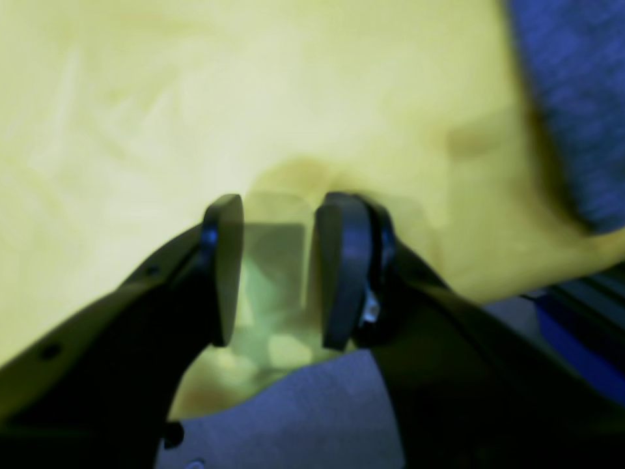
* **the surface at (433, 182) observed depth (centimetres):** 11.5
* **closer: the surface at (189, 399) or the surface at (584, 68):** surface at (584, 68)
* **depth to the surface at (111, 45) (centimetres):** 10.4
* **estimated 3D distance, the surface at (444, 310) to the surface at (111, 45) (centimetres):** 11.7
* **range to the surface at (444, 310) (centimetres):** 7.1
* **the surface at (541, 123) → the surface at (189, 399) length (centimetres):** 16.4
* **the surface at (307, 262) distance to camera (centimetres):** 12.6
